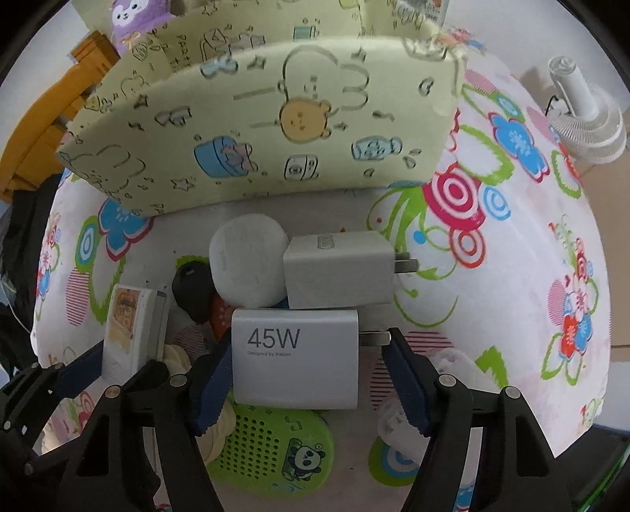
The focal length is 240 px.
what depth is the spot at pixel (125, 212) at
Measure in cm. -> 15.8
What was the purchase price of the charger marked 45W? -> The price of the charger cannot be determined from the photo.
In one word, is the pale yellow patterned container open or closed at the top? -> Open.
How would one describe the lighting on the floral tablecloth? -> Bright enough and fairly even.
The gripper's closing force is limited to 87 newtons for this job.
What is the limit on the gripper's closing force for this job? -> The gripper's closing force is limited to 87 newtons.
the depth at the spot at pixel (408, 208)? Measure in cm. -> 14.1
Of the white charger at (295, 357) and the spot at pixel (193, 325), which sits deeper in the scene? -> spot at pixel (193, 325)
